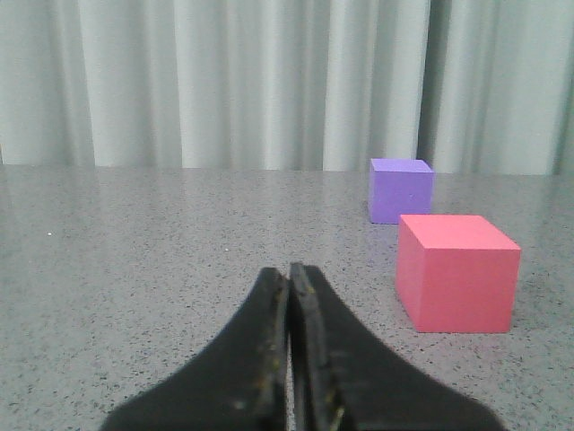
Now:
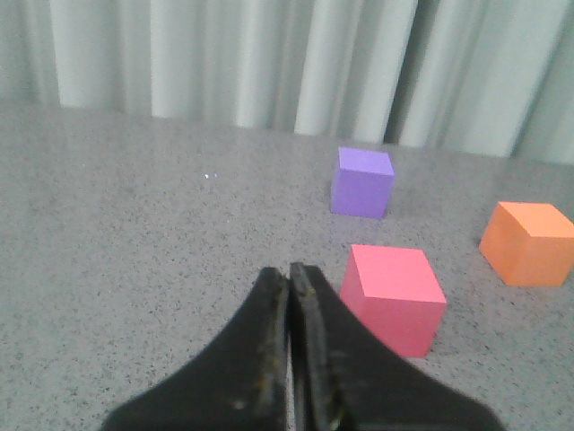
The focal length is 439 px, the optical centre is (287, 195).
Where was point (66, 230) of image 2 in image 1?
[99, 249]
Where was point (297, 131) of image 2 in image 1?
[326, 169]
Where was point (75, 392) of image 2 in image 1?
[106, 377]
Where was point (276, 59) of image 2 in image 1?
[299, 102]
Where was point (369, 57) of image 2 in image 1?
[390, 89]
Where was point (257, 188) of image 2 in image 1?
[292, 209]
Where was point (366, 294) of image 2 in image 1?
[426, 247]
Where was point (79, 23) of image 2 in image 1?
[114, 88]
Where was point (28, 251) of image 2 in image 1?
[59, 266]
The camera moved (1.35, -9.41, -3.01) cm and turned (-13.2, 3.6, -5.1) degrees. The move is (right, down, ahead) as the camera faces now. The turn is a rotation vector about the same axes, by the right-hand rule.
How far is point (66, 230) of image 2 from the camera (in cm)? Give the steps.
In image 1: (99, 249)
Lens distortion: small
Corrected for the turn = (99, 249) rotated by (13.2, -3.6, 5.1) degrees = (65, 129)
Parallax in y = 129 − 230 = -101 px
Pixels from centre = 129 − 195 = -66 px
Depth = (focal length × move down − pixels from centre × move ahead) ÷ parallax = (439 × (-9.41) − (-66) × (-3.01)) ÷ (-101) = (-4130.99 − 198.66) ÷ (-101) = -4329.65 ÷ (-101) = 42.9 cm
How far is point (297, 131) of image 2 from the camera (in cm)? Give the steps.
In image 1: (326, 169)
Lens distortion: small
Corrected for the turn = (326, 169) rotated by (13.2, -3.6, 5.1) degrees = (306, 67)
Parallax in y = 67 − 131 = -64 px
Pixels from centre = 67 − 195 = -128 px
Depth = (focal length × move down − pixels from centre × move ahead) ÷ parallax = (439 × (-9.41) − (-128) × (-3.01)) ÷ (-64) = (-4130.99 − 385.28) ÷ (-64) = -4516.27 ÷ (-64) = 70.6 cm
